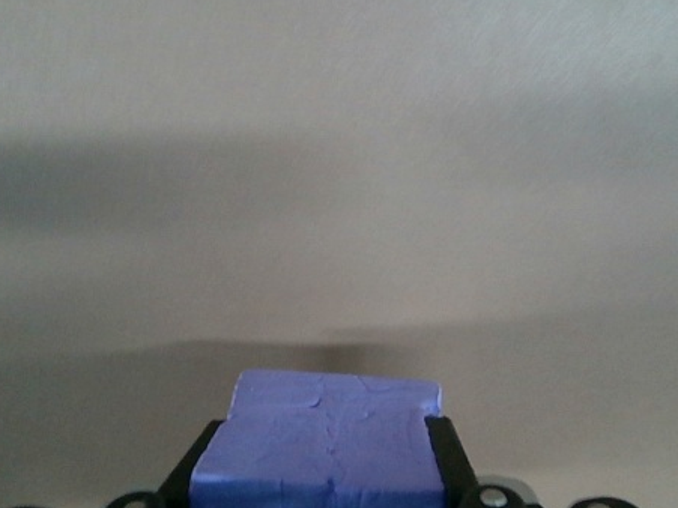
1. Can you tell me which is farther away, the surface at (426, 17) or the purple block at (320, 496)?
surface at (426, 17)
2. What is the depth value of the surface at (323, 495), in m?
0.127
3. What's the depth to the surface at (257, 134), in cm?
19.7
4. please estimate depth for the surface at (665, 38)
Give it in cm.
18.8
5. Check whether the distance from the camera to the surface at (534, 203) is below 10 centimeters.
No.
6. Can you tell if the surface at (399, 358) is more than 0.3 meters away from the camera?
No.
